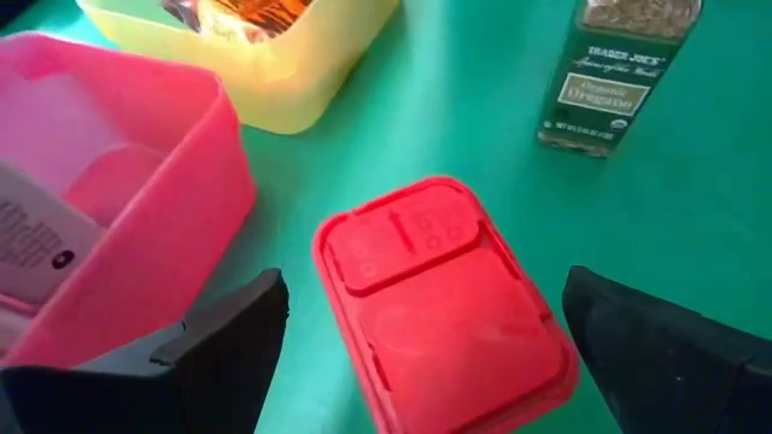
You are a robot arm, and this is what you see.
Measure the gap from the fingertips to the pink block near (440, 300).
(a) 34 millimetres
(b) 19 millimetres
b
